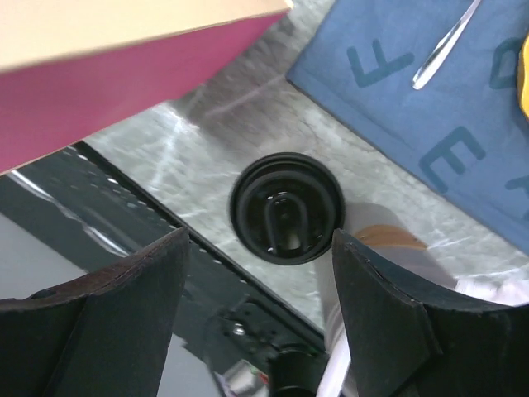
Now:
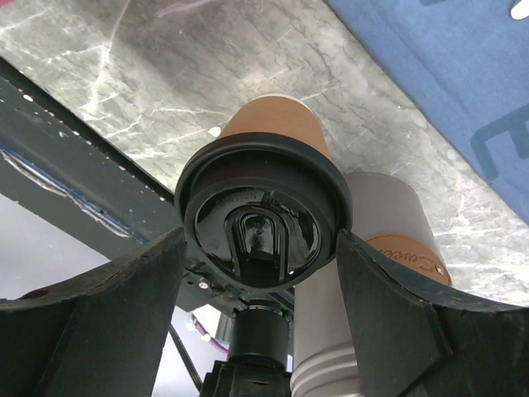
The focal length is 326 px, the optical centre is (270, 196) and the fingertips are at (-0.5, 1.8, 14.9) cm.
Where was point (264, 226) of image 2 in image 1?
[289, 210]
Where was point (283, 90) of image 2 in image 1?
[287, 150]
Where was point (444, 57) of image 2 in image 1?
[383, 115]
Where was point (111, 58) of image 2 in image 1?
[173, 145]
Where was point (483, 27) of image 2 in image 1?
[400, 96]
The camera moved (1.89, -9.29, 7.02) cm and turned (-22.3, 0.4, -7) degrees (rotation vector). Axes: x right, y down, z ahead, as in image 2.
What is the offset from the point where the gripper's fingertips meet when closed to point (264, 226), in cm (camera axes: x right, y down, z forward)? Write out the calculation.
Same point in image 1: (289, 210)
Lens distortion: small
With the camera's turn undone = (289, 210) rotated by (22.3, -0.4, 7) degrees = (294, 81)
Parallax in y = 81 - 226 = -145 px
Pixels from centre = 81 - 196 = -115 px
Depth = (focal length * move down - pixels from centre * move ahead) / parallax = (326 * (-9.29) - (-115) * 7.02) / (-145) = (-3028.54 - (-807.3)) / (-145) = -2221.24 / (-145) = 15.3 cm
Right of the camera = (x - centre x) * depth / focal length = (264 - 270) * 15.3 / 326 = -0.3 cm
Down from the camera = (y - centre y) * depth / focal length = (226 - 196) * 15.3 / 326 = 1.4 cm
Offset = (right, down, depth) - fingertips = (-0.3, 1.4, 15.3) - (-0.5, 1.8, 14.9) = (0.2, -0.4, 0.4) cm
Would the fingertips close on that exact spot? maybe
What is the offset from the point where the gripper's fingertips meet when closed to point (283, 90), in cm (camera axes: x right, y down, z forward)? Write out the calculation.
Same point in image 1: (287, 150)
Lens distortion: small
With the camera's turn undone = (287, 150) rotated by (22.3, -0.4, 7) degrees = (302, 9)
Parallax in y = 9 - 90 = -81 px
Pixels from centre = 9 - 196 = -187 px
Depth = (focal length * move down - pixels from centre * move ahead) / parallax = (326 * (-9.29) - (-187) * 7.02) / (-81) = (-3028.54 - (-1312.74)) / (-81) = -1715.8 / (-81) = 21.2 cm
Right of the camera = (x - centre x) * depth / focal length = (283 - 270) * 21.2 / 326 = 0.8 cm
Down from the camera = (y - centre y) * depth / focal length = (90 - 196) * 21.2 / 326 = -6.9 cm
Offset = (right, down, depth) - fingertips = (0.8, -6.9, 21.2) - (-0.5, 1.8, 14.9) = (1.3, -8.7, 6.3) cm
Would the fingertips close on that exact spot? no
